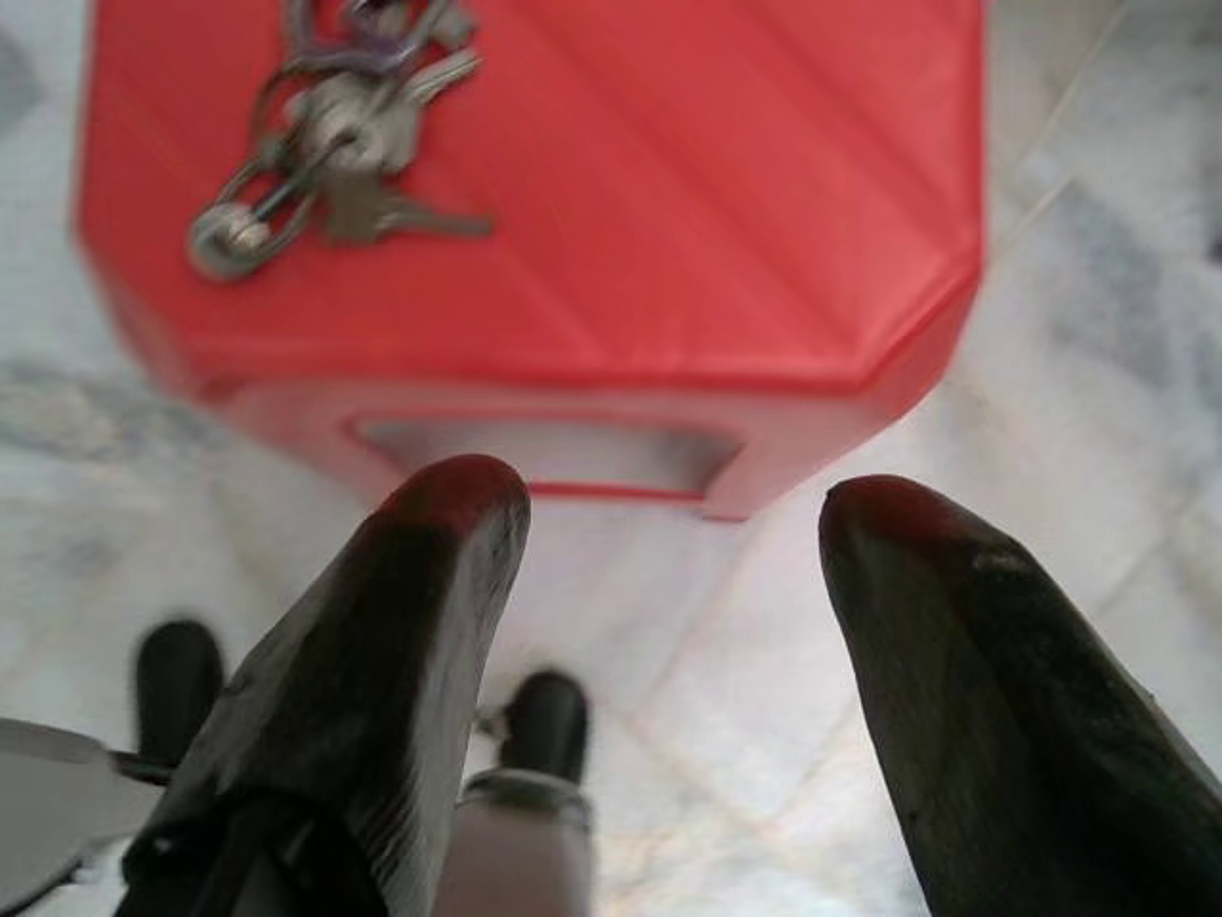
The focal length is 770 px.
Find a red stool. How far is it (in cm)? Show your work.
Position in the image: (722, 277)
Edge pixels: (92, 258), (980, 258)
Size in the image = 980 − 92 = 888 px
Physical size ≈ 24.9 cm
Distance = focal length × physical size / size in the image = 770 × 24.9 / 888 = 21.6 cm
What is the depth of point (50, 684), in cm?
60.1
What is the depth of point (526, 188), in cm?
20.8
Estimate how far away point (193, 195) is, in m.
0.206
